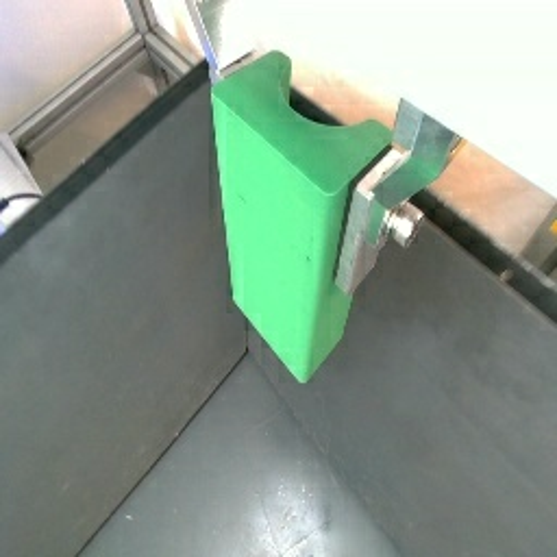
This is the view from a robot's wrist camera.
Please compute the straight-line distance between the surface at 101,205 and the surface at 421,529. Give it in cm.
36.8 cm

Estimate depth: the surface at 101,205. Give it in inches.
12.7 in

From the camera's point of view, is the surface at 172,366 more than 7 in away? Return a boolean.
true

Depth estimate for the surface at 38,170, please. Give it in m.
0.687 m

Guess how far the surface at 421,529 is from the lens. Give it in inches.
11.8 in

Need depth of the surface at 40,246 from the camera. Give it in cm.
30.5 cm

